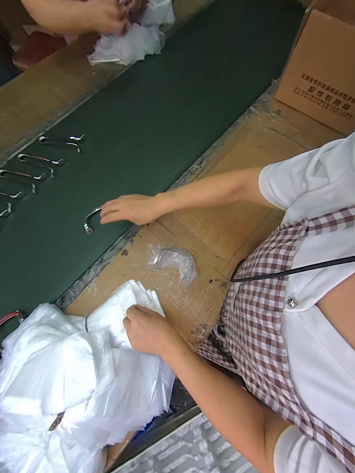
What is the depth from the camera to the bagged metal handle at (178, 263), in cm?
46.1
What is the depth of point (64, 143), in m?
0.591
